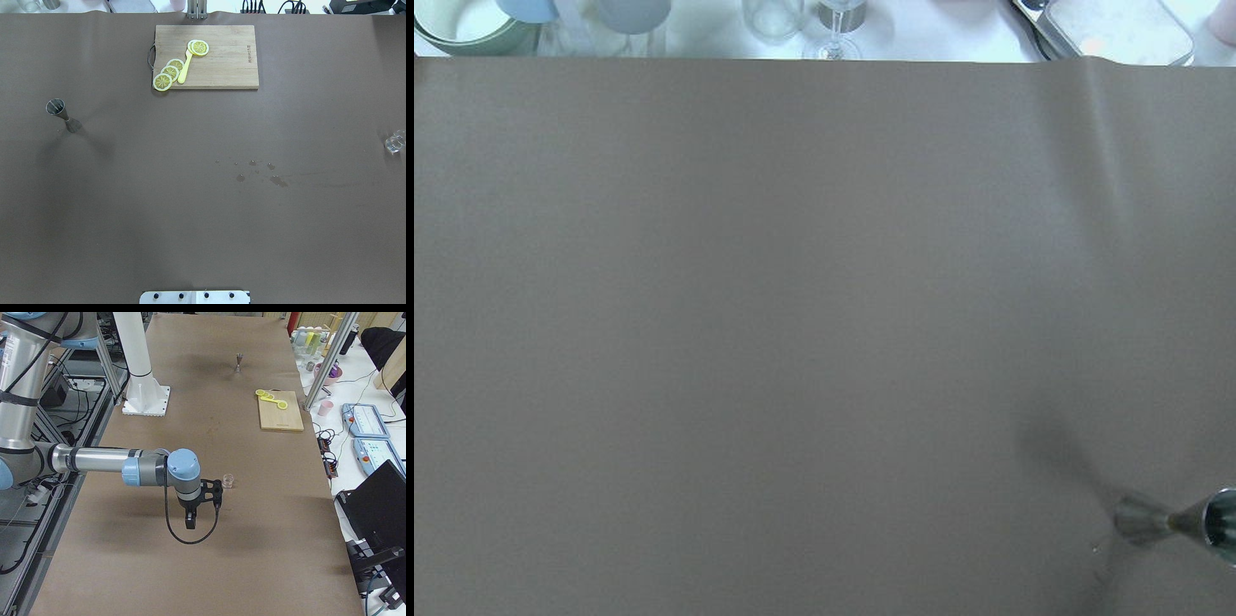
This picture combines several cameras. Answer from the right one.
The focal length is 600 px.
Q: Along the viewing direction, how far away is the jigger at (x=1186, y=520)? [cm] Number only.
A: 44.0
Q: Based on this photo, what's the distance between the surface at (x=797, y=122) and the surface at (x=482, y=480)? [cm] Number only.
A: 40.4
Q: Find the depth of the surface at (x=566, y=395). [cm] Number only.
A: 48.1
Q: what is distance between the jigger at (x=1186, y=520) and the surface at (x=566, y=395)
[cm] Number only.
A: 48.5
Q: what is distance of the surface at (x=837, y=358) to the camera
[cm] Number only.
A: 50.4
